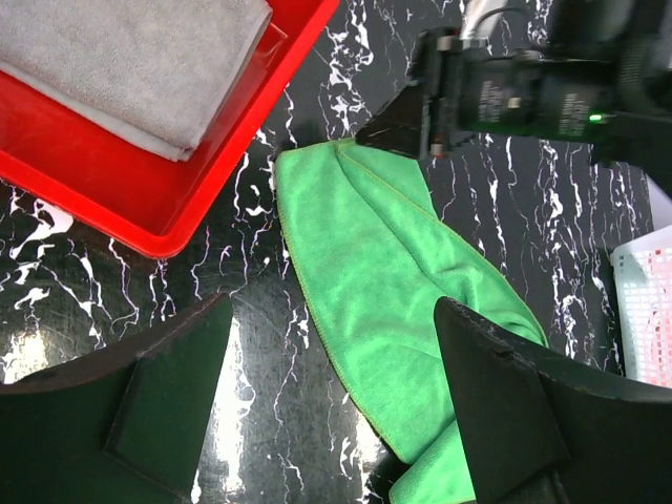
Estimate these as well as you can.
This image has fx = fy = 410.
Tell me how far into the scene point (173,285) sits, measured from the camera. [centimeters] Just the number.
34.5
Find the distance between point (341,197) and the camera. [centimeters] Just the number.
42.7
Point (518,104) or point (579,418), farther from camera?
point (518,104)
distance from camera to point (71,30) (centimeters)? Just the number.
31.0
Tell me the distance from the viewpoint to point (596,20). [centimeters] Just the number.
24.3
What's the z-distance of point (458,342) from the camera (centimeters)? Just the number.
12.1
